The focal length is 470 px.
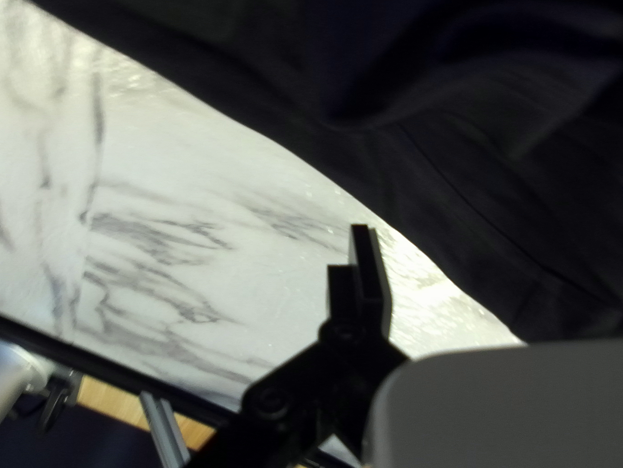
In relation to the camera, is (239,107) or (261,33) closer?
(261,33)

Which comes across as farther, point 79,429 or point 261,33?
point 79,429

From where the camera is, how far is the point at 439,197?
0.706ft

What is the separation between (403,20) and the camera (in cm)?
17.1

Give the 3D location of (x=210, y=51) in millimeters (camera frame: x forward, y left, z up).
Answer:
(197, 42, 76)

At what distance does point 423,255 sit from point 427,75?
10.9 centimetres

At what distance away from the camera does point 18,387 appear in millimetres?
449

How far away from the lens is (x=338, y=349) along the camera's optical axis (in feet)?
0.319

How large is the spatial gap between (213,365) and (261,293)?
0.391ft

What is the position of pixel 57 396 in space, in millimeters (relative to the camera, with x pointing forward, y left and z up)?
(480, 263, -168)

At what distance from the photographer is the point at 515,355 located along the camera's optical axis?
0.247 ft

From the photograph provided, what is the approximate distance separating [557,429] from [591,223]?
16.1 cm

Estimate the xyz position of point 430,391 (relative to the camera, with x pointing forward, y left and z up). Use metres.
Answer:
(0.070, -0.018, -0.024)

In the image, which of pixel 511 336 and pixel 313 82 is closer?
pixel 313 82

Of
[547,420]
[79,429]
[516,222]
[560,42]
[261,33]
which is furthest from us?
[79,429]

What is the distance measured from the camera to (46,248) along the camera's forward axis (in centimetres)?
32.8

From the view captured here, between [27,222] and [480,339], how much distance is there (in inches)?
12.01

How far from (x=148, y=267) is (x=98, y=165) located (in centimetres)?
8.3

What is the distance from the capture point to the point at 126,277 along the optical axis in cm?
33.2

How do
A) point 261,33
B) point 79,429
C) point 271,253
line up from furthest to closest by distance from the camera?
point 79,429
point 271,253
point 261,33

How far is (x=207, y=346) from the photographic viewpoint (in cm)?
37.5

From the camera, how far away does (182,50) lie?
199 millimetres

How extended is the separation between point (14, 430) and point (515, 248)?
2.434 feet
